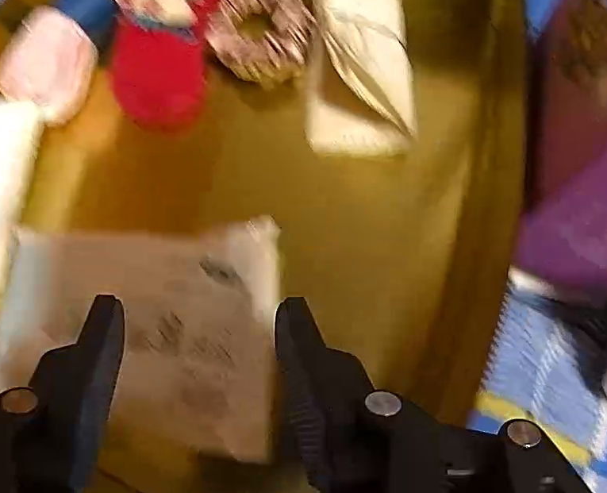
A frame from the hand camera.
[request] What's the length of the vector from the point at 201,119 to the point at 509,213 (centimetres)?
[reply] 14.7 cm.
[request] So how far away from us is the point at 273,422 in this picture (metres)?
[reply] 0.166 m.
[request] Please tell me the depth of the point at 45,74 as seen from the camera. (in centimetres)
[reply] 20.7 cm.
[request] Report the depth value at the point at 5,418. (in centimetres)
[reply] 6.7 cm.
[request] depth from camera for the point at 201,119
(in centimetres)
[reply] 22.3 cm.
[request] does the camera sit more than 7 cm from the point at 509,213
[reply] Yes.
